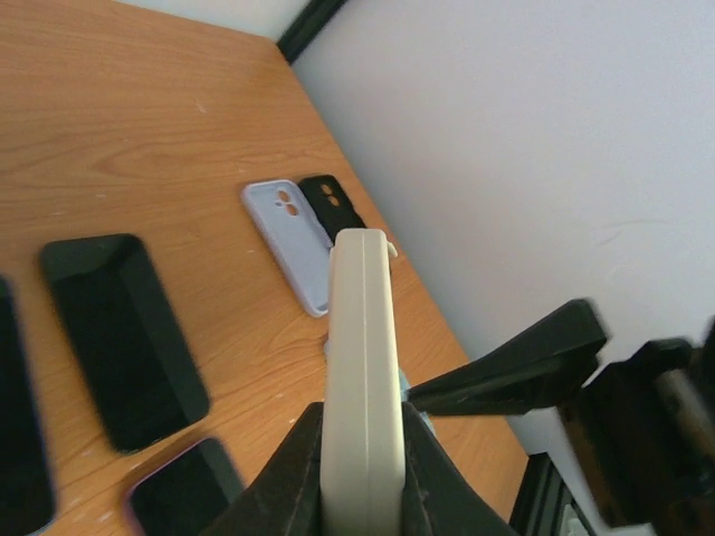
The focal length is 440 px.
In this photo, of the surface at x=622, y=22 and the surface at x=541, y=328, the one closer to the camera is the surface at x=541, y=328.
distance from the surface at x=627, y=53 to the surface at x=238, y=426 is roughly 538 millimeters
The distance between the camera and the surface at x=627, y=53 comes out to 467 millimeters.
Checking the surface at x=194, y=225 against the surface at x=238, y=426, the one with less depth is the surface at x=238, y=426.
The actual distance between the surface at x=194, y=225 and the surface at x=541, y=328 is close to 310 millimeters.
